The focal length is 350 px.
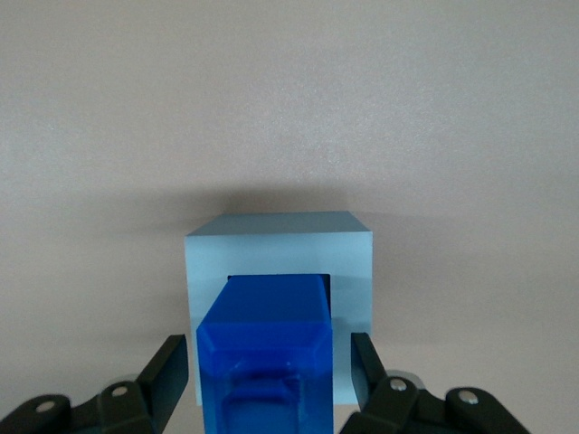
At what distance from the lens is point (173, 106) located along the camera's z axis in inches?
9.19

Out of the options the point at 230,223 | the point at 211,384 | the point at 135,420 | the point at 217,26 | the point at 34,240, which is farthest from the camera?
the point at 34,240

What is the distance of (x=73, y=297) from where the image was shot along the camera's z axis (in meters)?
0.254

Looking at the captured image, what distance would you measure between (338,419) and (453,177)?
198mm

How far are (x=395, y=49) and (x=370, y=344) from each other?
0.621 ft

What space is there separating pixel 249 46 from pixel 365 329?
0.617 feet

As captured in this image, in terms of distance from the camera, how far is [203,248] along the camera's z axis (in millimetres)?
167

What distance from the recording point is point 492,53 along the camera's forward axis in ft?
0.741

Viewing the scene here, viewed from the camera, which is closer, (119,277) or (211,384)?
(211,384)

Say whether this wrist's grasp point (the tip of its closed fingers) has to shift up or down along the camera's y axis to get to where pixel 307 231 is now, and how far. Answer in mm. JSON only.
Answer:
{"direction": "up", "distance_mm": 47}

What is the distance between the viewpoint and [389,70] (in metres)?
0.228

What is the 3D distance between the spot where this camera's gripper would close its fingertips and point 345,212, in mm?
112

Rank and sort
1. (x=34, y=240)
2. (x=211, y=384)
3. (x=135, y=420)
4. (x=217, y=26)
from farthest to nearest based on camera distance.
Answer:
(x=34, y=240) > (x=217, y=26) > (x=211, y=384) > (x=135, y=420)

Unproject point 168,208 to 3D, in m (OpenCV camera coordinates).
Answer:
(-0.087, -0.006, 0.243)

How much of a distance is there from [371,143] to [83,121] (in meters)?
0.196

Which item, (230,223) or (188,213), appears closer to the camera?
(230,223)

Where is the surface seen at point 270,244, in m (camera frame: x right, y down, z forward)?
(-0.011, 0.013, 0.166)

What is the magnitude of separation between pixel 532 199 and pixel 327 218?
148 mm

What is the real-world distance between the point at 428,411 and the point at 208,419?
72 mm

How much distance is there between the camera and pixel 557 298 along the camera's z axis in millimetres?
249

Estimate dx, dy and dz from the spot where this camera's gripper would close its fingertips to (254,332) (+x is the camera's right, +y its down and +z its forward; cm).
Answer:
(-0.3, -1.5, -3.8)

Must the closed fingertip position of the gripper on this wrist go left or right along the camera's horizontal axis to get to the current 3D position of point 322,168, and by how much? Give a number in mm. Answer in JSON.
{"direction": "right", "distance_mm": 29}

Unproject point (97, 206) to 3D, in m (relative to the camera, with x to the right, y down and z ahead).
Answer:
(-0.138, -0.008, 0.244)

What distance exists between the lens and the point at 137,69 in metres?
0.230

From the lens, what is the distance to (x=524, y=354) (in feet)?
0.838

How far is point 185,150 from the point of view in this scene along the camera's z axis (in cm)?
23.8
